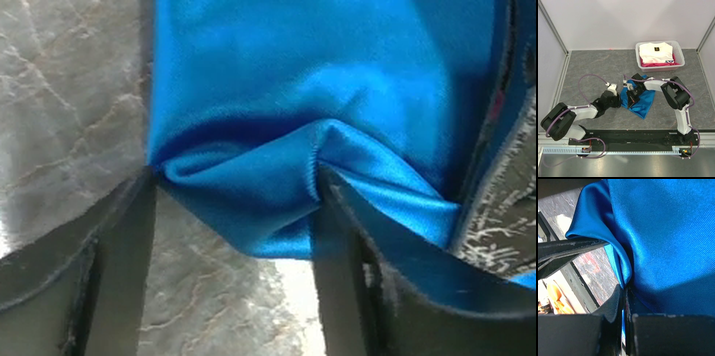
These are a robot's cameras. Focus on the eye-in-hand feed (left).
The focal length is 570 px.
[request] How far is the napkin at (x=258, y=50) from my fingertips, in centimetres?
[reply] 3.7
